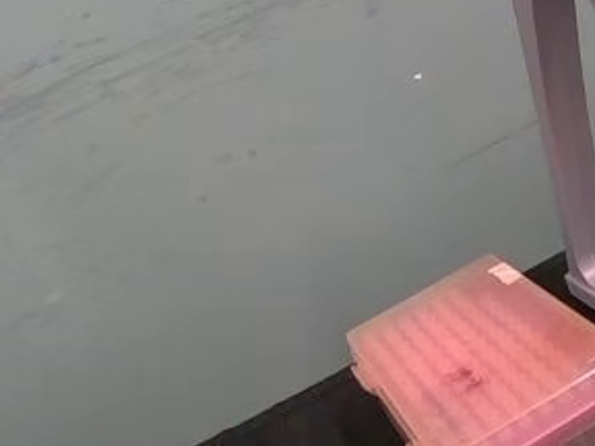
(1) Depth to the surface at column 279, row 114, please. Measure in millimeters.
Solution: I'd estimate 680 millimeters.
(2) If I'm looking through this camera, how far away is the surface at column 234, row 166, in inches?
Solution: Somewhere near 27.1 inches.
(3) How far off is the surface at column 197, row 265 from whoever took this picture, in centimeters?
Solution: It's roughly 71.1 centimeters from the lens.
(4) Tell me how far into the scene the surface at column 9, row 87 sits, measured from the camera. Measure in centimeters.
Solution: Looks like 64.0 centimeters.
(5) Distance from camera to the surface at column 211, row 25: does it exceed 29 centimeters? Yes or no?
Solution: yes
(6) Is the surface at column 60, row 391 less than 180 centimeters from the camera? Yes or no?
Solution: yes
